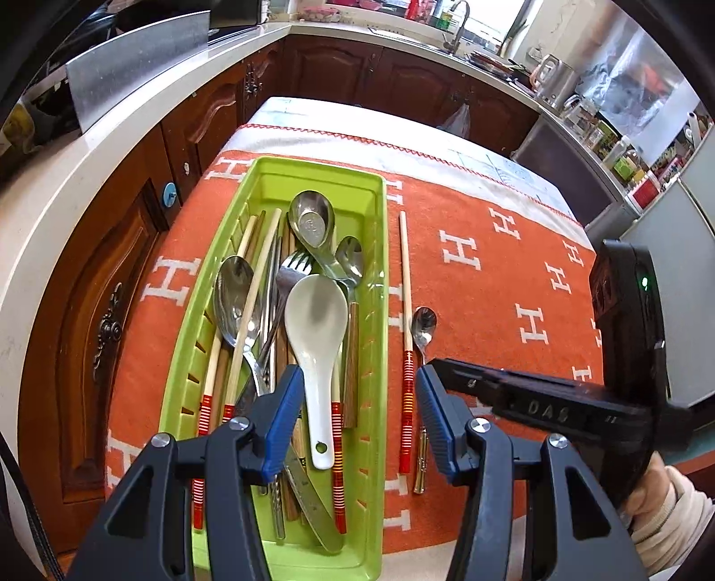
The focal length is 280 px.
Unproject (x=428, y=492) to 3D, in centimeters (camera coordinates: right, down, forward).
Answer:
(5.1, 13.2, 15.5)

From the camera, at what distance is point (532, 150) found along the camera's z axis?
2.876ft

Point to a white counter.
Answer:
(134, 111)

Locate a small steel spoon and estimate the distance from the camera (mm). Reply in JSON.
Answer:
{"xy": [423, 323], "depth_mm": 207}

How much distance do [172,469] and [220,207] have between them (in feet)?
0.770

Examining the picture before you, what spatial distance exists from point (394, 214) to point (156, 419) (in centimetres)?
27.8

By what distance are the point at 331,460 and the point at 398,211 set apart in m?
0.239

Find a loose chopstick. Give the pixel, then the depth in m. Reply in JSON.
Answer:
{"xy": [405, 290], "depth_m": 0.225}

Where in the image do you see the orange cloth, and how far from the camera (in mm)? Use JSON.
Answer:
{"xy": [491, 290], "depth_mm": 255}

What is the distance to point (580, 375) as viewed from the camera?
236mm

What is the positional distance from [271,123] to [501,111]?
3.493 ft

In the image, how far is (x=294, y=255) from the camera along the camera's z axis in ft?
0.657

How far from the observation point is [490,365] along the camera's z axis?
0.703ft

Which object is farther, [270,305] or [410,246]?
[410,246]

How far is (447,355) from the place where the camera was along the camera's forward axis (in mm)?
210

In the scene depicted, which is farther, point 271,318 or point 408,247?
point 408,247

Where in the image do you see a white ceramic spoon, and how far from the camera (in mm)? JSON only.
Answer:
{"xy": [315, 322], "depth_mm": 179}

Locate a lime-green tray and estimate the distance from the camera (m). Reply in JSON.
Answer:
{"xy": [383, 250], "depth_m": 0.185}

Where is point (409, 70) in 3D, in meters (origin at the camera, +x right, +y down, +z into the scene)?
(0.200, -0.874, 0.740)

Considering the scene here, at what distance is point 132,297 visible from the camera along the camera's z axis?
255 mm

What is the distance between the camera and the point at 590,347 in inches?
10.30

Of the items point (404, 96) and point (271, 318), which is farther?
point (404, 96)

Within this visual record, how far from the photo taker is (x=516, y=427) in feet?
0.625
